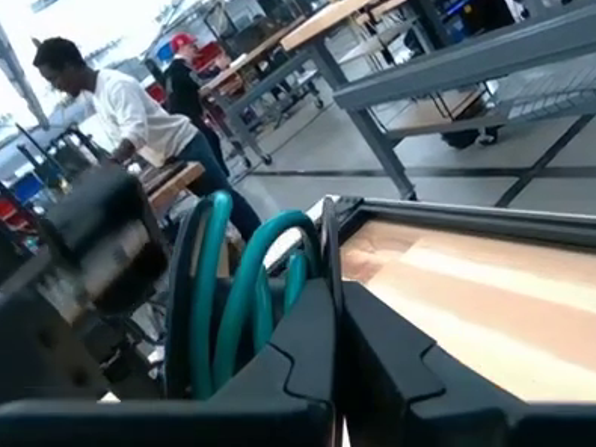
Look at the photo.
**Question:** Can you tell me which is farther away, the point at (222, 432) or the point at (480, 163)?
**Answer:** the point at (480, 163)

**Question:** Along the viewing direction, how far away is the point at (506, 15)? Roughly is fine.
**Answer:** around 297 cm

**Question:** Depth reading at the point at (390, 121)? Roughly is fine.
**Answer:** around 220 cm

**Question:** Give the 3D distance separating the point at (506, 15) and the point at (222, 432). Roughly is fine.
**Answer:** around 345 cm

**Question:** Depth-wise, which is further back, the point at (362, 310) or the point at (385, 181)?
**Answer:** the point at (385, 181)

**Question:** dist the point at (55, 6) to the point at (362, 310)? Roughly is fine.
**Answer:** around 547 cm

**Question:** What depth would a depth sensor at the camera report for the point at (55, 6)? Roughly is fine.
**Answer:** around 455 cm

